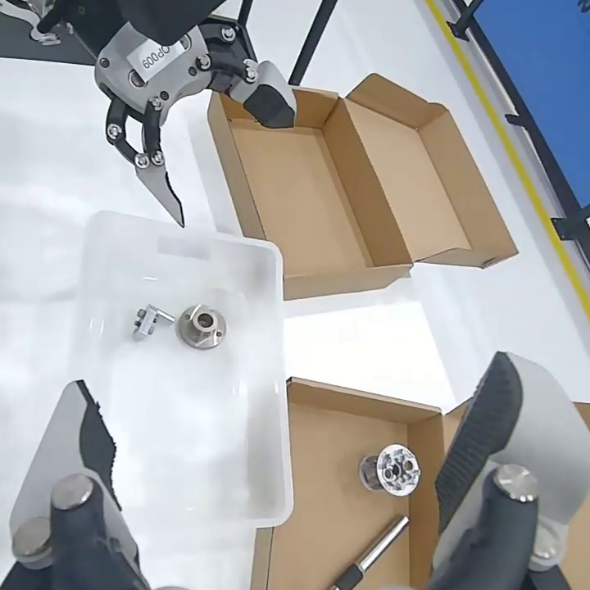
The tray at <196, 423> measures 8.6 inches across.
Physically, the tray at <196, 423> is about 12.3 inches in length.
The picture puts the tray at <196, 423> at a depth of 17.3 inches.
